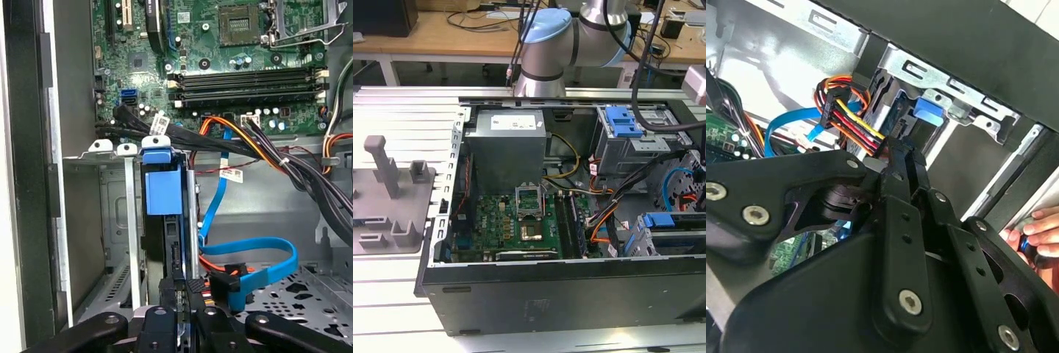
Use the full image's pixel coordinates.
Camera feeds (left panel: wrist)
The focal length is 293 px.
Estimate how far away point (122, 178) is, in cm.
33.6
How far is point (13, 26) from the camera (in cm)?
16.4
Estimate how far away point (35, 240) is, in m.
0.168
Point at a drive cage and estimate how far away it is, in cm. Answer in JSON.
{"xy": [130, 221], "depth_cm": 18.3}
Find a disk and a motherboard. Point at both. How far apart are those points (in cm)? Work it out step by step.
Disk: pixel (163, 190), depth ≈ 17.8 cm
Motherboard: pixel (222, 44), depth ≈ 30.8 cm
Difference across the image ≈ 16.3 cm
Depth difference = 30.8 - 17.8 = 13.0 cm
Straight-line distance = sqrt(difference across the image^2 + depth difference^2) = sqrt(16.3^2 + 13.0^2) = 20.8 cm
